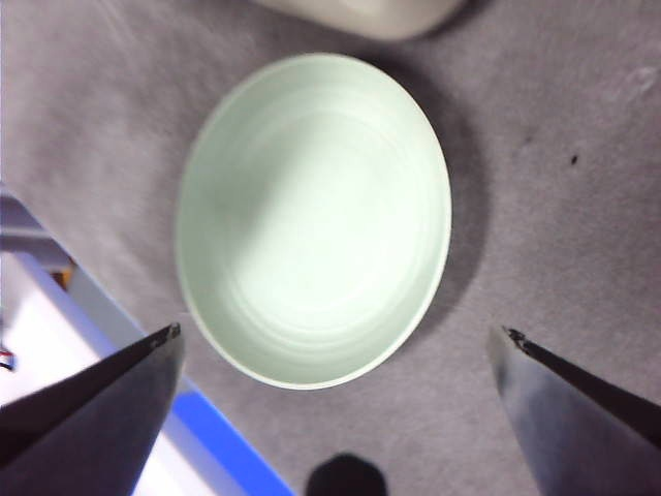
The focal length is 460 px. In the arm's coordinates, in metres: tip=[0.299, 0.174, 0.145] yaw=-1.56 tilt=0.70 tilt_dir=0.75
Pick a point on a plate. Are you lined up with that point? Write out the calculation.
Plate: at (310, 217)
Spot straight below the gripper: (459, 323)
Error right in the image: about -0.092 m
Error up in the image: about 0.063 m
Image right, in the arm's axes = (cos(yaw), sin(yaw)) = (cos(-1.56), sin(-1.56)) = (0.011, -1.000)
Image up, in the arm's axes = (-sin(yaw), cos(yaw)) = (1.000, 0.011)
Move = error right * image right + error up * image up = -0.092 * (0.011, -1.000) + 0.063 * (1.000, 0.011) = (0.062, 0.093) m
Goal = tip + move = (0.299, 0.174) + (0.062, 0.093) = (0.361, 0.267) m
Distance to move = sqrt(0.062^2 + 0.093^2) = 0.112 m
Lined up (within 0.02 m)? 0.112 >= 0.02, so no
